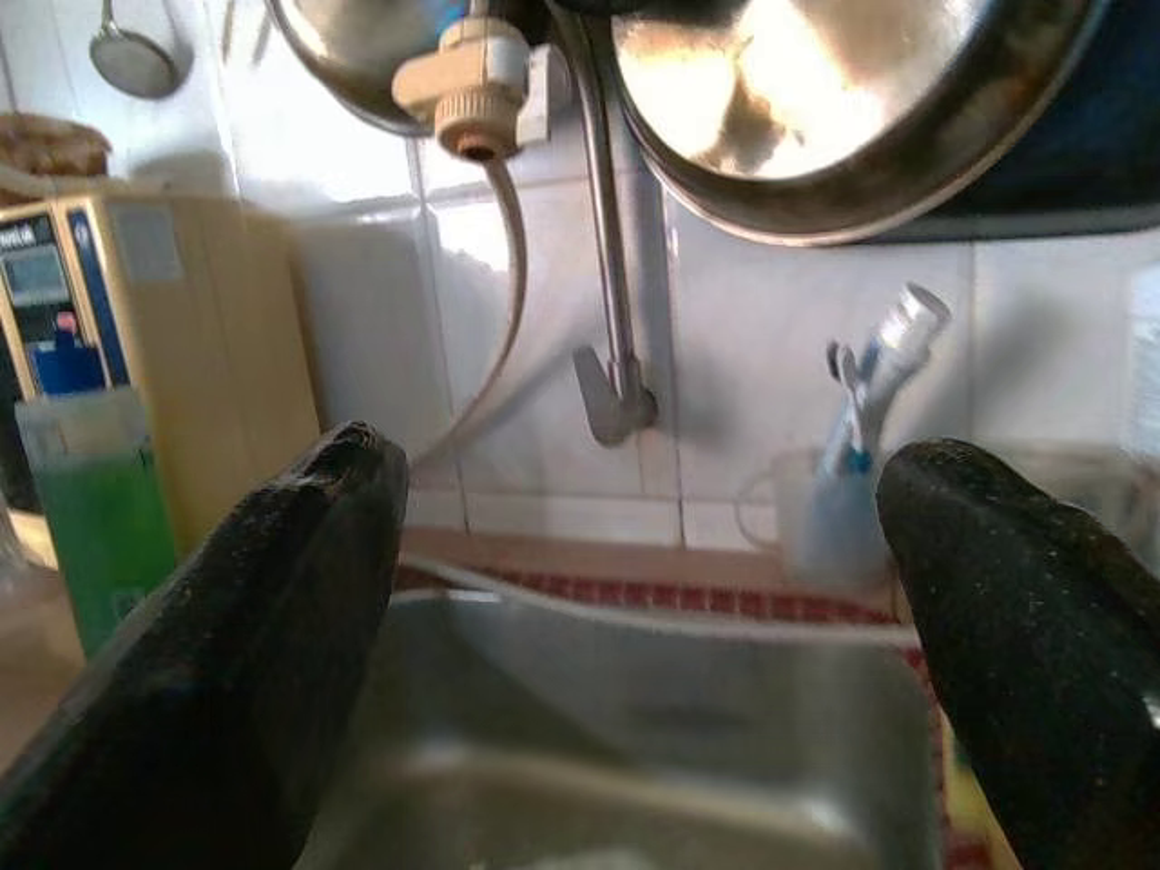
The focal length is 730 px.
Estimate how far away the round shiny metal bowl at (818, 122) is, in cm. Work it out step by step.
Physical size ~ 21.1 cm
Edge pixels: (629, 122), (1032, 122)
Size in the image = 1032 - 629 = 403 px
Depth = focal length * physical size / size in the image = 730 * 21.1 / 403 = 38.2 cm
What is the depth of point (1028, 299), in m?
0.423
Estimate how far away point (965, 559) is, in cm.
8.0
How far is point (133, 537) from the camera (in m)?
0.409
